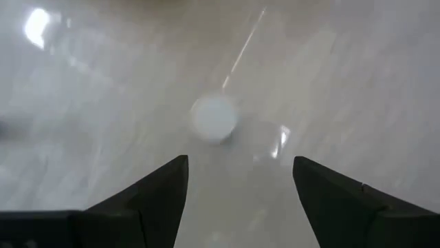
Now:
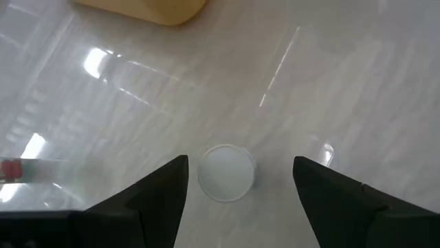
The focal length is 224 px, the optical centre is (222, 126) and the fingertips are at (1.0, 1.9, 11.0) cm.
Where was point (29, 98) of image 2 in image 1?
out of view
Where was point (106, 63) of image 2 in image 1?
[53, 29]
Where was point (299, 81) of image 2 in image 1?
[262, 60]
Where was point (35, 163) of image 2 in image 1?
[2, 123]
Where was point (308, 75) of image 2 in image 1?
[270, 55]
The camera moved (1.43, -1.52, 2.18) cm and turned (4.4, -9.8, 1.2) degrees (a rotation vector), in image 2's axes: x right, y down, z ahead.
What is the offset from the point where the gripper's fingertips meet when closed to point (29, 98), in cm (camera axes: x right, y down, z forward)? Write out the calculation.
In image 1: out of view, so can't triangulate
Estimated depth ≈ 22.0 cm
Right of the camera ≈ -19.3 cm
Down from the camera ≈ -2.8 cm
From the fingertips = (right, down, depth) - fingertips = (-19.3, -2.8, 22.0) - (1.0, 1.9, 11.0) = (-20.3, -4.7, 11.0) cm
Between the fingers? no
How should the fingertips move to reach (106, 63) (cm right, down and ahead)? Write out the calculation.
In image 1: (53, 29)
Lens distortion: small
With the camera's turn undone = (53, 29) rotated by (-4.4, 9.8, -1.2) degrees = (109, 60)
Disparity in x = 109 - 106 = 3 px, too small to triangulate
Estimated depth ≈ 20.8 cm
Right of the camera = (x - centre x) · depth / focal length = (106 - 222) · 20.8 / 224 = -10.8 cm
Down from the camera = (y - centre y) · depth / focal length = (63 - 126) · 20.8 / 224 = -5.9 cm
From the fingertips = (right, down, depth) - fingertips = (-10.8, -5.9, 20.8) - (1.0, 1.9, 11.0) = (-11.8, -7.8, 9.8) cm
Between the fingers? no
